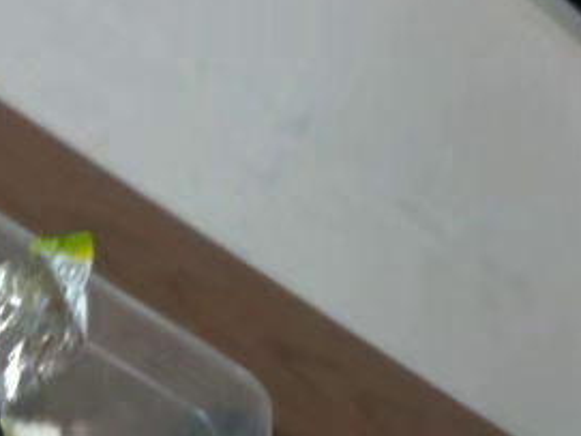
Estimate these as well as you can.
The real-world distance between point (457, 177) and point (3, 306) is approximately 0.449 meters.
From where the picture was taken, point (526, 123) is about 0.631 meters away.
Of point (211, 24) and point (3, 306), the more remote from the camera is point (211, 24).
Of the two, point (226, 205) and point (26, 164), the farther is point (226, 205).
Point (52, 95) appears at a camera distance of 0.620 meters.
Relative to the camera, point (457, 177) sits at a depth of 0.652 meters.
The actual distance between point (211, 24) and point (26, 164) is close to 0.191 meters.
